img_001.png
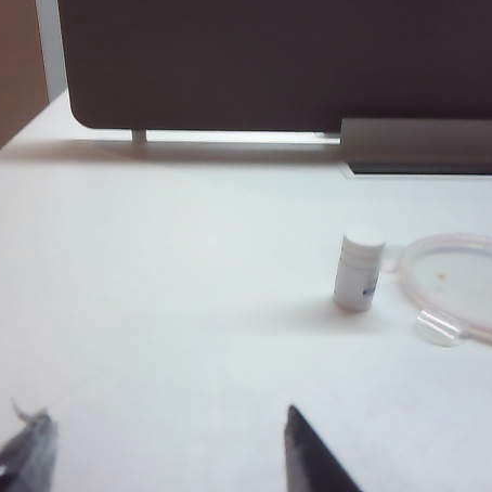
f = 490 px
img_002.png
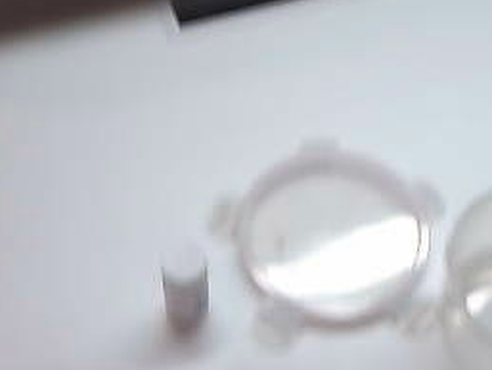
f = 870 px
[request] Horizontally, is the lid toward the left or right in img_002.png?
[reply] Right
